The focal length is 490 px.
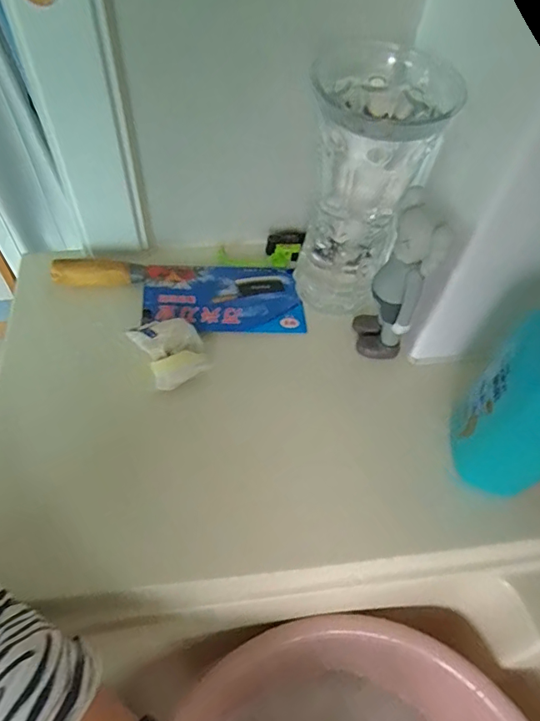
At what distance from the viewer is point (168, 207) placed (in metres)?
0.59

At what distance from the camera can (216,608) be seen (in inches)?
16.57

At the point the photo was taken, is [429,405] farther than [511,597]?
Yes

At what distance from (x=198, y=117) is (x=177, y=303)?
0.678ft

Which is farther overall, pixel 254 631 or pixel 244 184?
pixel 244 184

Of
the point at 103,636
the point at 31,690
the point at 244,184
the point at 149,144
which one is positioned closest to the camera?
the point at 31,690

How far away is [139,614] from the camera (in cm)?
40.4

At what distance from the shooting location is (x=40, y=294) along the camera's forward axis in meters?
0.56

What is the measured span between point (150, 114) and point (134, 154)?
0.146ft

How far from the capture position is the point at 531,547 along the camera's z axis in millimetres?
443

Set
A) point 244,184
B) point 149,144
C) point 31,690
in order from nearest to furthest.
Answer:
point 31,690
point 149,144
point 244,184

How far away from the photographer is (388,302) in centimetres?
46.4

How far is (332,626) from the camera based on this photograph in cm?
46.1

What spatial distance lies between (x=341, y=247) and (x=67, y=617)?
404 millimetres

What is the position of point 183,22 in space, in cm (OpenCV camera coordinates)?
(-8.9, -34.7, 50.4)

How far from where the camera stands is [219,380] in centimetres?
51.7

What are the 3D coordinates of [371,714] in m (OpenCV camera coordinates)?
(0.105, 0.366, 0.508)

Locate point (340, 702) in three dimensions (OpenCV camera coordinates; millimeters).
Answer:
(74, 359, 517)

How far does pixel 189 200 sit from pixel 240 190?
66mm

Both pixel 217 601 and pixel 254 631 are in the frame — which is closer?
pixel 217 601

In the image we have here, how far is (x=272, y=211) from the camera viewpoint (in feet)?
2.15

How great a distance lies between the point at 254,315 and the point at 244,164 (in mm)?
191
